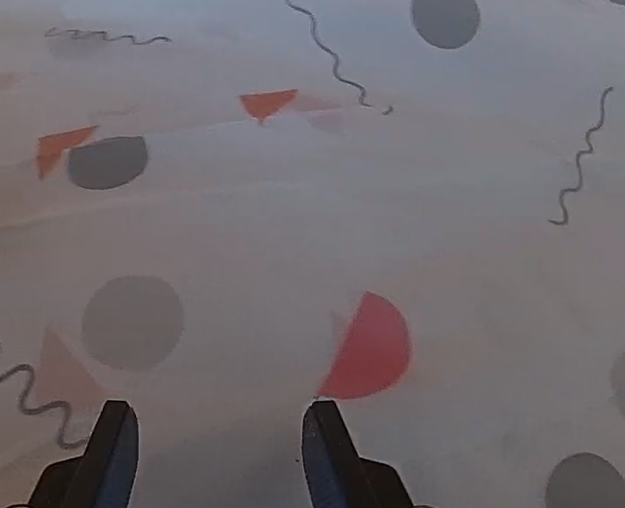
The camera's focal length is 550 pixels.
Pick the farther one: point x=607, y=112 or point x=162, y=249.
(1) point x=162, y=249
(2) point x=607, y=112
2
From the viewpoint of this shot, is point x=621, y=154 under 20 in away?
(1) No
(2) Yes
2
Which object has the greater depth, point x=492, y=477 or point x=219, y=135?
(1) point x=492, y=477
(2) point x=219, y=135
2
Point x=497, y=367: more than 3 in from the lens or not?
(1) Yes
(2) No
1
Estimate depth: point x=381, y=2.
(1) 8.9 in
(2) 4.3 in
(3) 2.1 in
1
